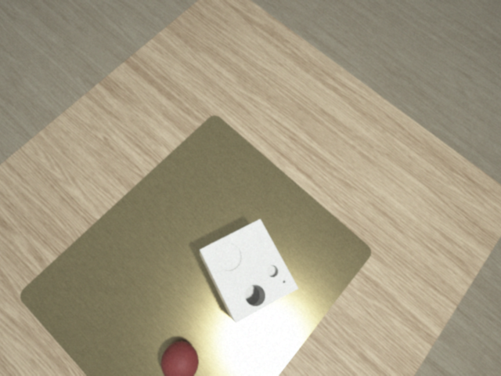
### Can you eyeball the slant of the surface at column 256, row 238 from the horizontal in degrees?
0

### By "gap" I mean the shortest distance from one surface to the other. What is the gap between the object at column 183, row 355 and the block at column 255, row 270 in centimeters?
6.5

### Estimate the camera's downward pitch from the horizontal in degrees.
71

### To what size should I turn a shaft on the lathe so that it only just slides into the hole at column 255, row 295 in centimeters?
2.8

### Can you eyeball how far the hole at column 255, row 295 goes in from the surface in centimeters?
4.9

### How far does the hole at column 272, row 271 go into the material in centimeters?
1.2

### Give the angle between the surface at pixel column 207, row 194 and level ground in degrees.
0

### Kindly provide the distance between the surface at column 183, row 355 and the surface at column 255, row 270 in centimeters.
14.8

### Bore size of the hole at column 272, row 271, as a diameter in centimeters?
1.7

